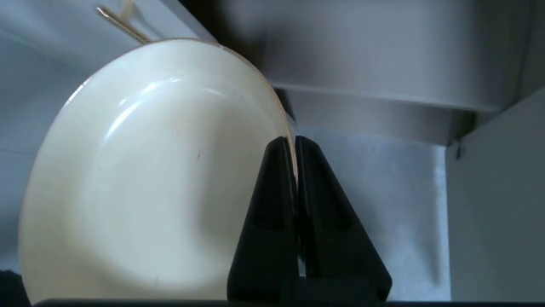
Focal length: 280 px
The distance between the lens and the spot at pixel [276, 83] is 0.50m.
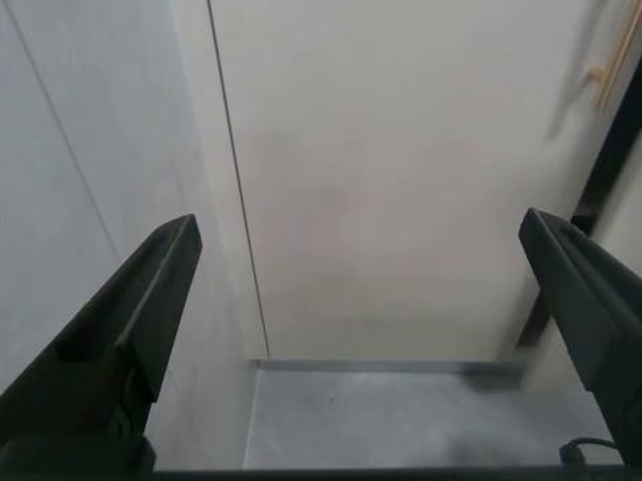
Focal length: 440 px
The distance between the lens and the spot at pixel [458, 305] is 0.63m.
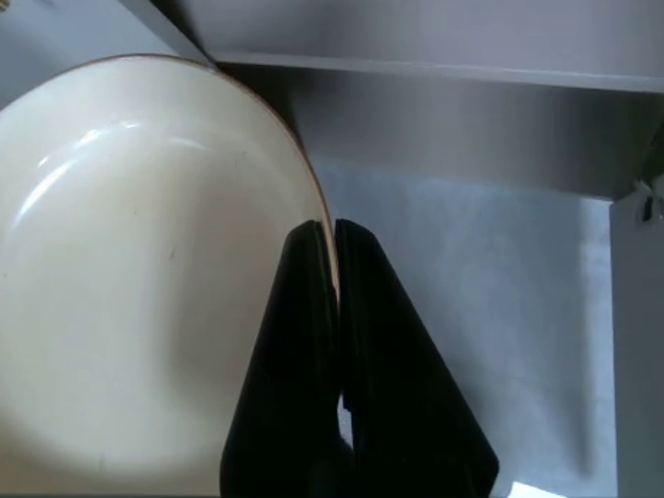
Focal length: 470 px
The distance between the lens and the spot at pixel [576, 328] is 0.67m.
